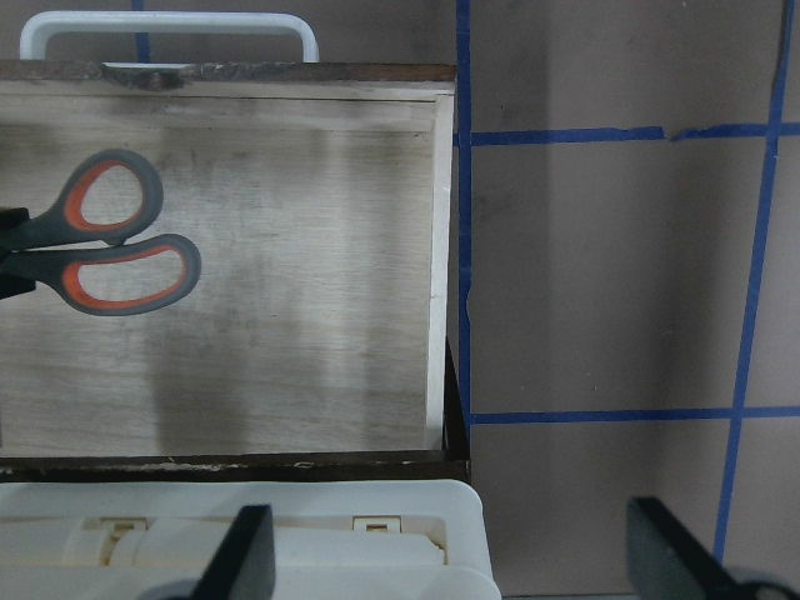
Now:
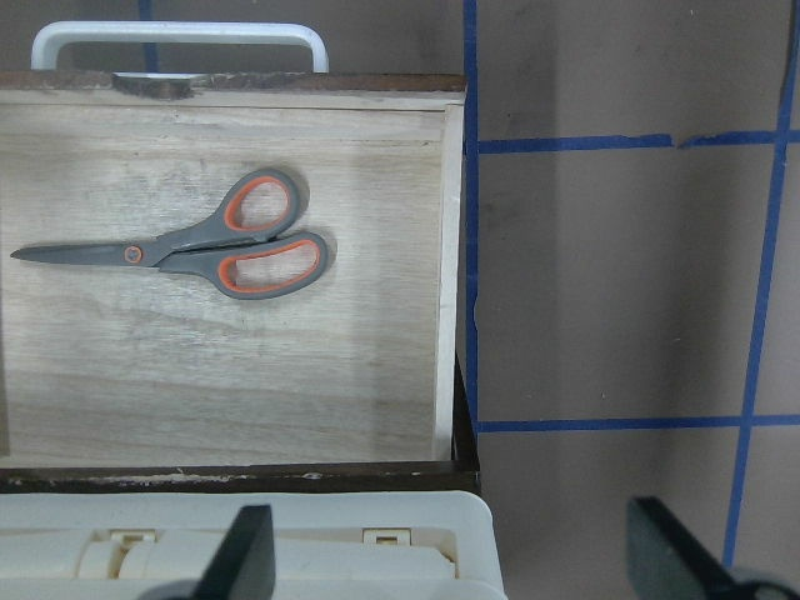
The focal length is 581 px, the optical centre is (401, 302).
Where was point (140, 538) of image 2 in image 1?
[131, 526]
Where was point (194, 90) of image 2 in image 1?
[183, 80]
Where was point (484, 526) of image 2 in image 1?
[474, 515]
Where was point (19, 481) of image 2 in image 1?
[10, 471]
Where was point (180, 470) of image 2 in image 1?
[172, 460]
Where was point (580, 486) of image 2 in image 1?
[572, 478]
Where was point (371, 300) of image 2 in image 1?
[363, 291]
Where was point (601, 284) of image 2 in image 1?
[593, 276]
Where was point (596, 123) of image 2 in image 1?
[589, 115]
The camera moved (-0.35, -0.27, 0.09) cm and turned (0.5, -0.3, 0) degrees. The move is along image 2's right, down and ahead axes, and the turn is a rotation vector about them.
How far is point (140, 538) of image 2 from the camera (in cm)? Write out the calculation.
Same point in image 1: (131, 526)
Lens distortion: small
With the camera's turn undone = (131, 526) rotated by (-0.5, 0.3, 0) degrees = (134, 531)
Parallax in y = 531 − 538 = -7 px, too small to triangulate
Depth by eye ≈ 26.7 cm
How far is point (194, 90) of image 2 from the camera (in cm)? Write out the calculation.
Same point in image 1: (183, 80)
Lens distortion: small
With the camera's turn undone = (183, 80) rotated by (-0.5, 0.3, 0) degrees = (187, 86)
Parallax in x = 187 − 194 = -7 px, too small to triangulate
Depth by eye ≈ 28.9 cm
